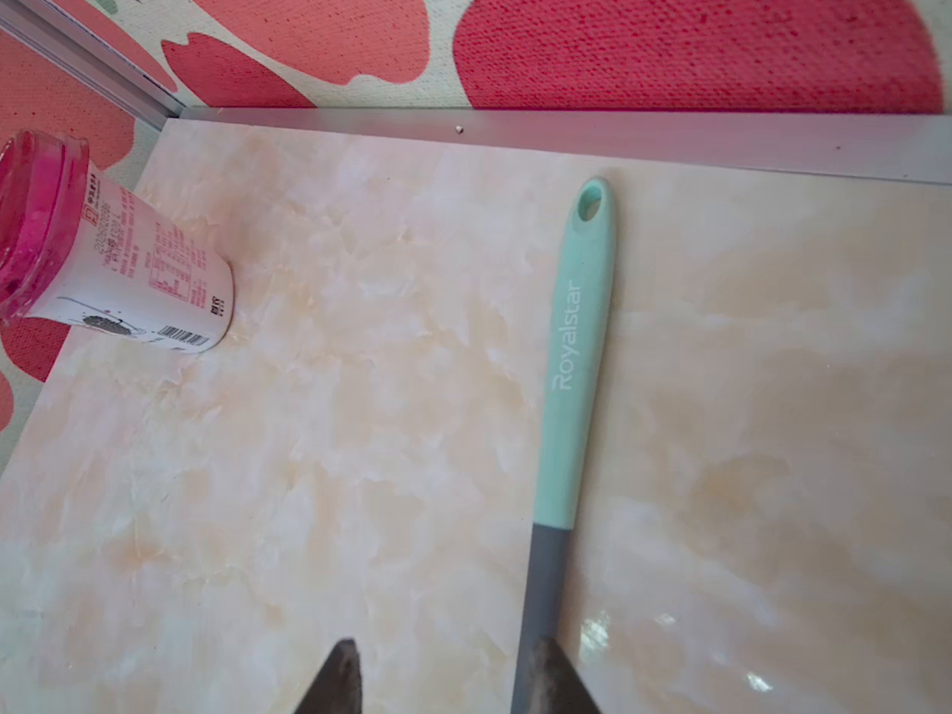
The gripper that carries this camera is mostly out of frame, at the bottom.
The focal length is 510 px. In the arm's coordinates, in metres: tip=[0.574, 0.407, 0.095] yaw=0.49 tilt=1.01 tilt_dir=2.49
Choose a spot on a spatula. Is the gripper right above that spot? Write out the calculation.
Spatula: pixel (570, 377)
Where the gripper would land: (571, 653)
Error right in the picture ≈ 0.011 m
Error up in the picture ≈ 0.074 m
Picture right, in the arm's axes = (cos(yaw), sin(yaw)) = (cos(0.49), sin(0.49)) = (0.882, 0.471)
Picture up, in the arm's axes = (-sin(yaw), cos(yaw)) = (-0.471, 0.882)
Move = error right × picture right + error up × picture up = 0.011 × (0.882, 0.471) + 0.074 × (-0.471, 0.882) = (-0.025, 0.070) m
Goal = tip + move = (0.574, 0.407) + (-0.025, 0.070) = (0.549, 0.477) m
Distance to move = √((-0.025)² + 0.070²) = 0.074 m
Lined up (within 0.02 m)? 0.074 ≥ 0.02, so no
